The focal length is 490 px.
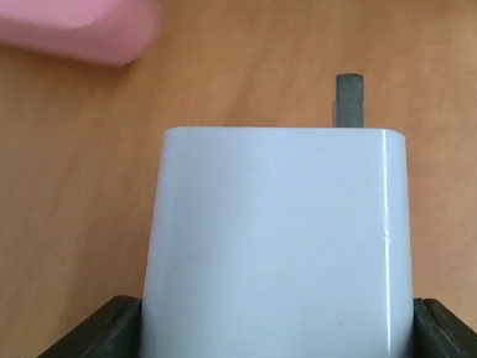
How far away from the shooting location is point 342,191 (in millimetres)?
88

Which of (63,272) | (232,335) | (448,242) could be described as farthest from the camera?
(63,272)

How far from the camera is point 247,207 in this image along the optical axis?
89mm

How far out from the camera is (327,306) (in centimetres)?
8.3

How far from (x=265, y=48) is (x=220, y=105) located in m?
0.029

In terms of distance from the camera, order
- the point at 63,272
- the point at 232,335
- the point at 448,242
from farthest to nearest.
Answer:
the point at 63,272 > the point at 448,242 > the point at 232,335

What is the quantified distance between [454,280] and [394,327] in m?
0.091

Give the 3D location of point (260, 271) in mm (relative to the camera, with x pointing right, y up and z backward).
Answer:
(4, -16, -86)

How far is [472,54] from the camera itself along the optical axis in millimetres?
173

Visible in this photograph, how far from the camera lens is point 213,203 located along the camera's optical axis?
9.1 centimetres

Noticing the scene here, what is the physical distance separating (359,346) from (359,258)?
14 millimetres

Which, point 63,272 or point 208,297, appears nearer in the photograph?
point 208,297

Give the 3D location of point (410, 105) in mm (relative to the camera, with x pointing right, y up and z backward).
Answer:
(63, 27, -173)

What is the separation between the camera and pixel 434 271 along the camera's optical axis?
0.160 metres

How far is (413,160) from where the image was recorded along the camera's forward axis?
169 millimetres

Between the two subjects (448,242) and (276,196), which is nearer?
(276,196)

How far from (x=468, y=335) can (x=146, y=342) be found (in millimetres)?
54

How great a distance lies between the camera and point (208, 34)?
0.629 ft

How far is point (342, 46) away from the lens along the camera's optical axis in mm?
182

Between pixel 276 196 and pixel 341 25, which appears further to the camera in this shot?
pixel 341 25

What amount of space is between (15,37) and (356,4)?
0.123 metres

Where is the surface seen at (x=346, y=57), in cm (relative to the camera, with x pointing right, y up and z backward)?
(4.1, 4.6, -18.0)
